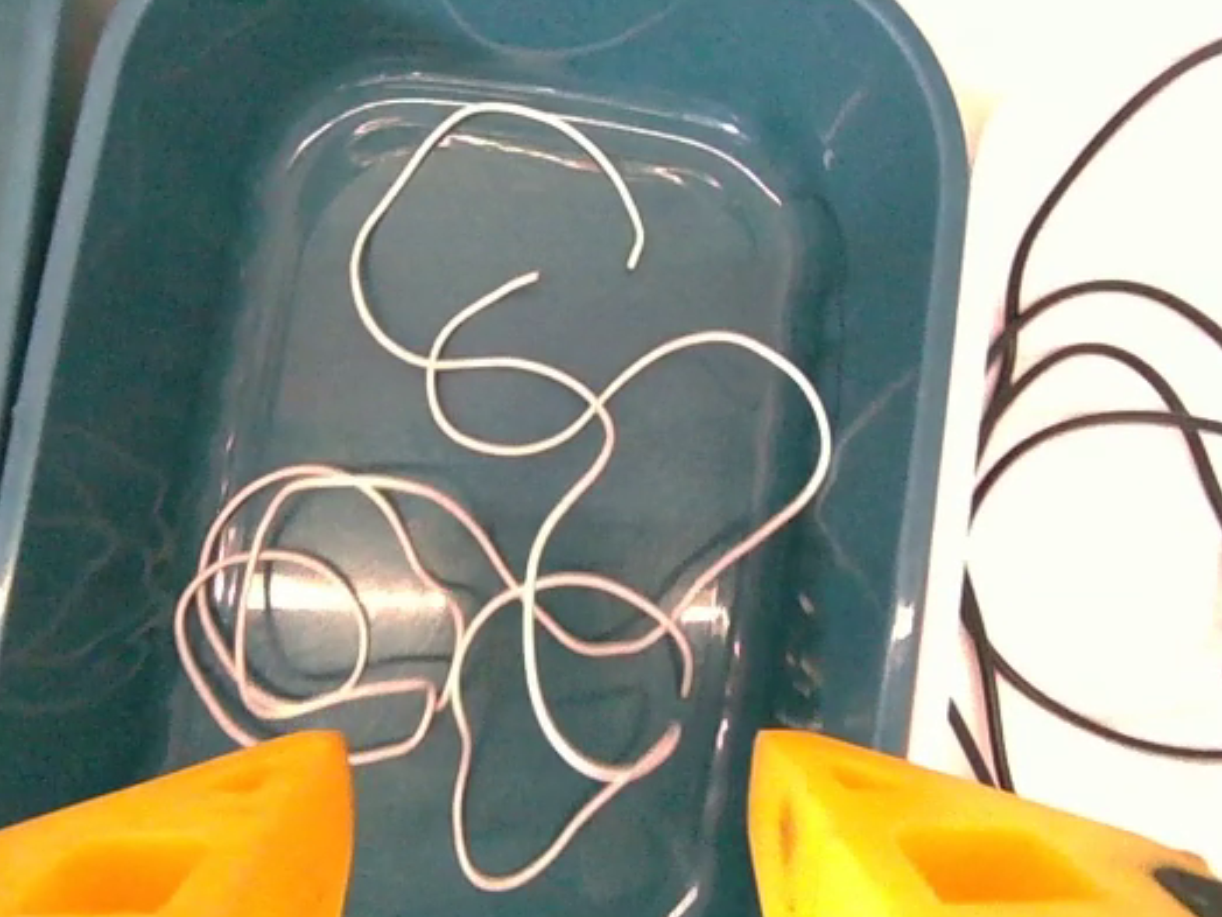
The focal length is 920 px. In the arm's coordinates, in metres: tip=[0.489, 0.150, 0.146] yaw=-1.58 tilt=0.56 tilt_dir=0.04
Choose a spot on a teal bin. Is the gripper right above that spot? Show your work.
Teal bin: at (290, 47)
Spot straight below the gripper: (563, 635)
Error right in the picture ≈ -0.061 m
Error up in the picture ≈ 0.133 m
Picture right, in the arm's axes = (cos(yaw), sin(yaw)) = (cos(-1.58), sin(-1.58)) = (-0.009, -1.000)
Picture up, in the arm's axes = (-sin(yaw), cos(yaw)) = (1.000, -0.009)
Move = error right × picture right + error up × picture up = -0.061 × (-0.009, -1.000) + 0.133 × (1.000, -0.009) = (0.134, 0.060) m
New position = tip + move = (0.489, 0.150) + (0.134, 0.060) = (0.623, 0.210) m
Distance to move = √(0.134² + 0.060²) = 0.147 m
Lined up (within 0.02 m)? 0.147 ≥ 0.02, so no
